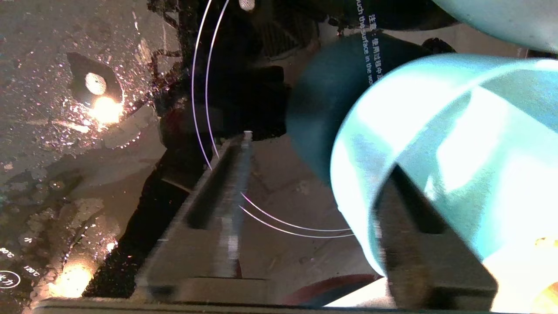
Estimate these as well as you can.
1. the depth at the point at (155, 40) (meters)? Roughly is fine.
It's about 0.11 m away.
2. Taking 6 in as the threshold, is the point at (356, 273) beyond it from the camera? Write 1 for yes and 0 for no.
1
